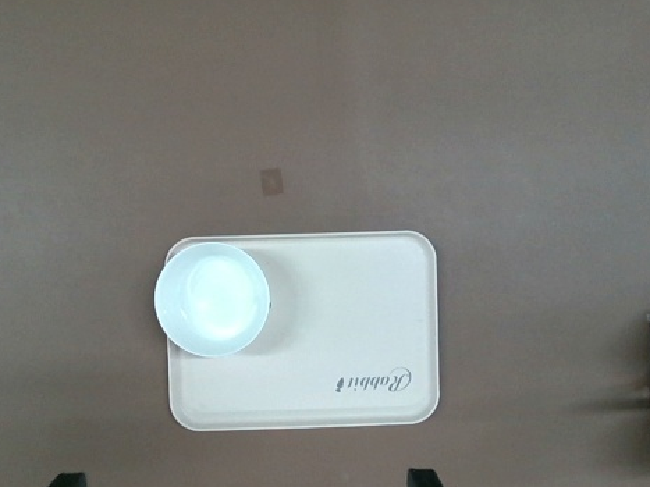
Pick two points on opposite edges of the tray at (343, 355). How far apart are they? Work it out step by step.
Actual size ≈ 21.7 cm
Edges: (300, 235), (305, 426)
Apparent size = √((305 - 300)² + (426 - 235)²) = 191 px
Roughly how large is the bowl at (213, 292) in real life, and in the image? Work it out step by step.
Actual size ≈ 12.3 cm
Edges: (212, 242), (212, 356)
Apparent size = 356 - 242 = 114 px
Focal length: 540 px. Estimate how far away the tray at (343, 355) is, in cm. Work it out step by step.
Distance from the camera = focal length × actual size / apparent size = 540 × 21.7 / 191 = 61.4 cm
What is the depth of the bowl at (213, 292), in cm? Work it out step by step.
Distance from the camera = focal length × actual size / apparent size = 540 × 12.3 / 114 = 58.3 cm
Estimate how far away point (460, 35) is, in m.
0.61
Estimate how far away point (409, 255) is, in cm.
61.3
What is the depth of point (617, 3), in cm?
61.2
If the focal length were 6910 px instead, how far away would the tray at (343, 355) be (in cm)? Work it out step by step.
Distance from the camera = focal length × actual size / apparent size = 6910 × 21.7 / 191 = 785.1 cm
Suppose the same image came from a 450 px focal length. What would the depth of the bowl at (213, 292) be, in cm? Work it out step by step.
Distance from the camera = focal length × actual size / apparent size = 450 × 12.3 / 114 = 48.6 cm
